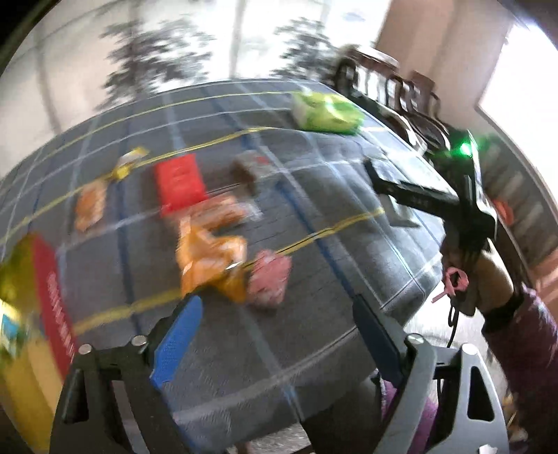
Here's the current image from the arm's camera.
Prompt: Tell me the distance between the surface at x=184, y=74 and the surface at x=327, y=57.
Response: Close to 88.6 cm.

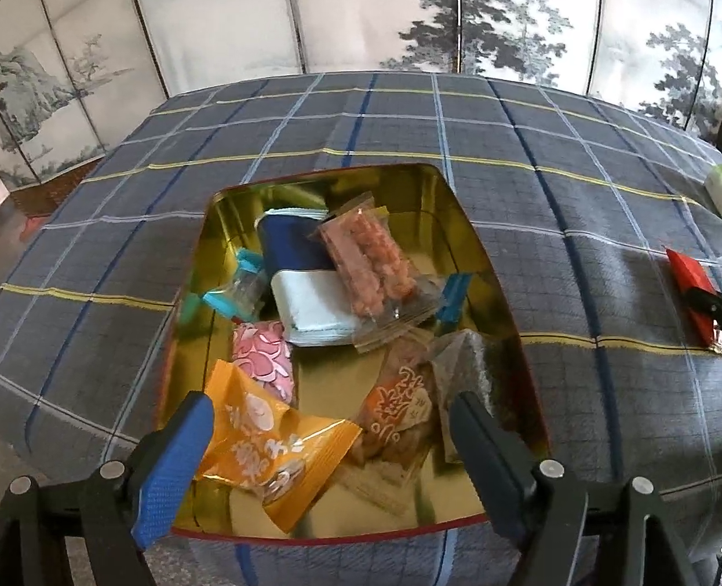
Prompt: Tell me the distance between the surface at x=73, y=431 and the surface at x=47, y=177.
Response: Close to 189.4 cm.

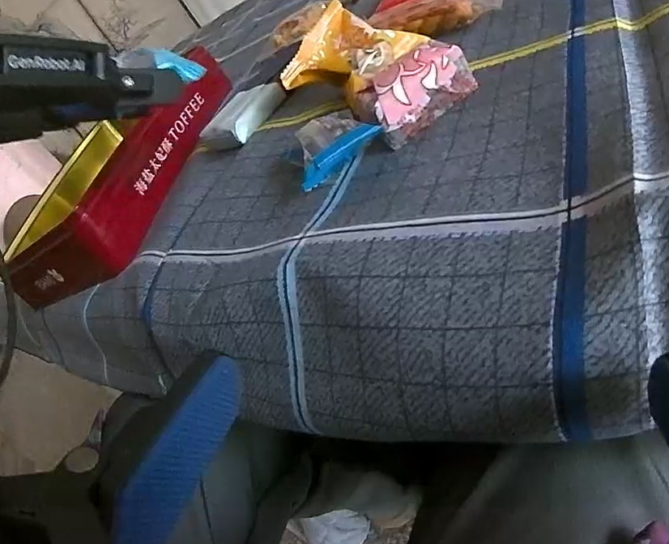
Prompt: Tell me the distance between the surface at x=210, y=15 and the surface at x=262, y=49.
Response: Close to 114.7 cm.

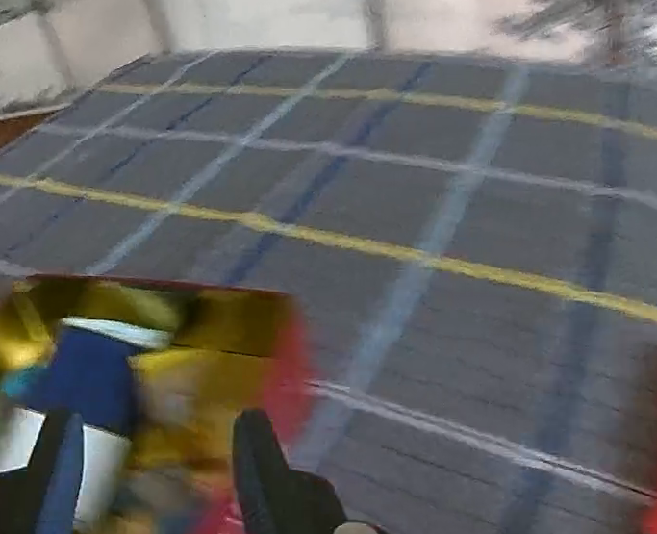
Prompt: Tell me the distance between the surface at x=21, y=57 and the surface at x=73, y=1.
Response: Close to 36.2 cm.

